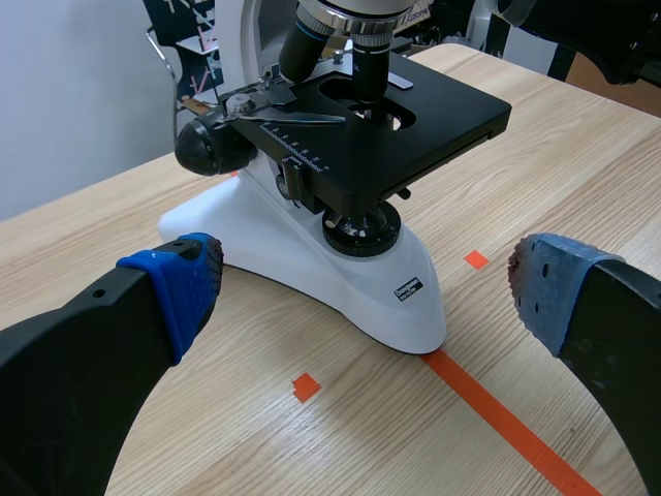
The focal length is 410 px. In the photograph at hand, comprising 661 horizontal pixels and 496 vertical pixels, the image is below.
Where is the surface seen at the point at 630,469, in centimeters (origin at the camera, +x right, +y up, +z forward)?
(20.8, -15.1, 28.2)

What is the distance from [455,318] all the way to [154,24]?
1.192 m

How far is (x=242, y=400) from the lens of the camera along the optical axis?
0.322 metres

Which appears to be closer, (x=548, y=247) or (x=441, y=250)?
(x=548, y=247)

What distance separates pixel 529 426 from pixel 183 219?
0.344 meters

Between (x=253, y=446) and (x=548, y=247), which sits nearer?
(x=548, y=247)

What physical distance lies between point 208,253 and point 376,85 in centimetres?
19.0

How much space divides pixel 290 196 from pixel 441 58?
65.0 cm

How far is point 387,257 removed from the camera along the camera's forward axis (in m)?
0.325

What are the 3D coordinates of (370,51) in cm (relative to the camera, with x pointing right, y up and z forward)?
(2.1, 12.1, 24.0)

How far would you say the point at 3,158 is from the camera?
1072 mm

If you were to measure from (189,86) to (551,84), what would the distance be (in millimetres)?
1017

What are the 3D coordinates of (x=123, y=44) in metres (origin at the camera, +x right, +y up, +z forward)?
(-0.637, 0.636, 1.214)

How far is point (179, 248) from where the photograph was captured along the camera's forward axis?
104 millimetres

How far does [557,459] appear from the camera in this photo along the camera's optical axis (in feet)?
0.941

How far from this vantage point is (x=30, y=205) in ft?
3.899

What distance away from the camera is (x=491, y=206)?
1.538ft

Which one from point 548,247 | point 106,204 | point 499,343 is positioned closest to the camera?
point 548,247

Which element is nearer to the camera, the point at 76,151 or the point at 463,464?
the point at 463,464

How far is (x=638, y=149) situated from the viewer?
1.775ft

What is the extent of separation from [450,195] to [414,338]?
0.739 ft

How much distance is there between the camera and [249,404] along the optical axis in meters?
0.319

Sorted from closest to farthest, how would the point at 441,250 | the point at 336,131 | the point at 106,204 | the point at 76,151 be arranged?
1. the point at 336,131
2. the point at 441,250
3. the point at 106,204
4. the point at 76,151
